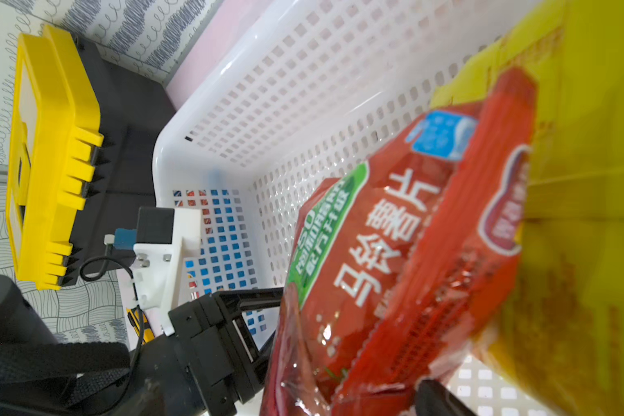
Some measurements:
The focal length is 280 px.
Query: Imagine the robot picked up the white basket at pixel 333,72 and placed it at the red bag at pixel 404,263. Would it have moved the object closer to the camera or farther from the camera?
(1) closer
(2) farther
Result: 1
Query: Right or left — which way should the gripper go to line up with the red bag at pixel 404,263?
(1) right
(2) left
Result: 1
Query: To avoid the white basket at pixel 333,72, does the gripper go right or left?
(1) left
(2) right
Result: 1
